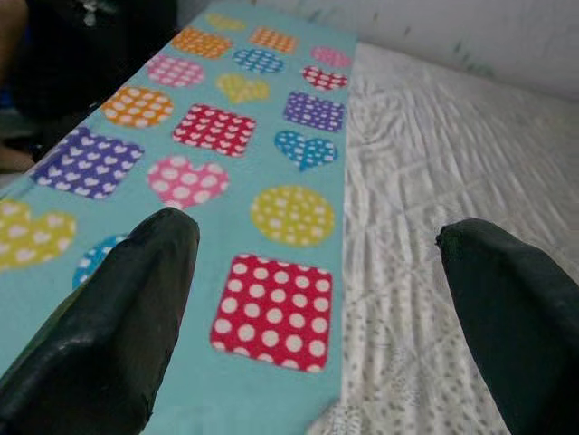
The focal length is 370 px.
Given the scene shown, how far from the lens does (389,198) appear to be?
2.173 feet

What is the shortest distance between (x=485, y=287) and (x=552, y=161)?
1042 millimetres

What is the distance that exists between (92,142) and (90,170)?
0.073 meters

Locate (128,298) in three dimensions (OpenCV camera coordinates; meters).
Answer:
(-0.027, 0.014, 0.062)

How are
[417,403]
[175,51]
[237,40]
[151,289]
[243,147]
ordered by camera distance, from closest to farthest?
1. [151,289]
2. [417,403]
3. [243,147]
4. [175,51]
5. [237,40]

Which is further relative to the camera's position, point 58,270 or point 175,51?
point 175,51

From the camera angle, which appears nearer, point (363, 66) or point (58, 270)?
point (58, 270)

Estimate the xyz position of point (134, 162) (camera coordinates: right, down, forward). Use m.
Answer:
(-0.251, -0.084, 0.598)

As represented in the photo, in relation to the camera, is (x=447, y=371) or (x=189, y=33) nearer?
(x=447, y=371)

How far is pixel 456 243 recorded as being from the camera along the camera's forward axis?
95 millimetres

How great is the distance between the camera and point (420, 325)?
18.87 inches

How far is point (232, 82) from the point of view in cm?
84.9

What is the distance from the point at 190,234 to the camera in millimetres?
94

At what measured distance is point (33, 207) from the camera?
0.491m

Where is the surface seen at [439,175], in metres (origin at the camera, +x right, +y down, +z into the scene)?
(0.309, -0.080, 0.753)

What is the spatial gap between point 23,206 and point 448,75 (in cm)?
122.7

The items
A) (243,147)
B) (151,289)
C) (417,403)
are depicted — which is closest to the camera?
(151,289)

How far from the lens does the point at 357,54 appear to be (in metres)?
1.162

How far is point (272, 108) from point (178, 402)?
618mm

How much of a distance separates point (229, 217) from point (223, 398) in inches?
10.23

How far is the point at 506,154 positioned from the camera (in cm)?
88.4

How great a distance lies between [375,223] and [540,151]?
625mm

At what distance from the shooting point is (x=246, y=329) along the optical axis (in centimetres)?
42.6
